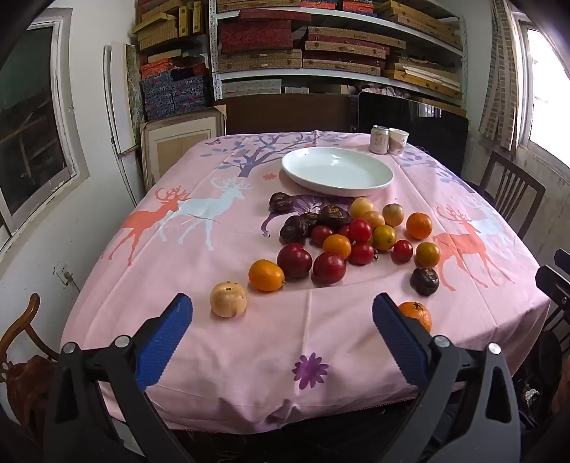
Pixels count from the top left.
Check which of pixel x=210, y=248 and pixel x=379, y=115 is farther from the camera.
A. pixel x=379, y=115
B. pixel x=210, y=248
A. pixel x=379, y=115
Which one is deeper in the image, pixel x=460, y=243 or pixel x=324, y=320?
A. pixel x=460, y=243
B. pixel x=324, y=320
A. pixel x=460, y=243
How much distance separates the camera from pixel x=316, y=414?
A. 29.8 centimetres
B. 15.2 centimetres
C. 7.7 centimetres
B. 15.2 centimetres
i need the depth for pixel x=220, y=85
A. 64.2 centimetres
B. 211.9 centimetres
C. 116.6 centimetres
C. 116.6 centimetres
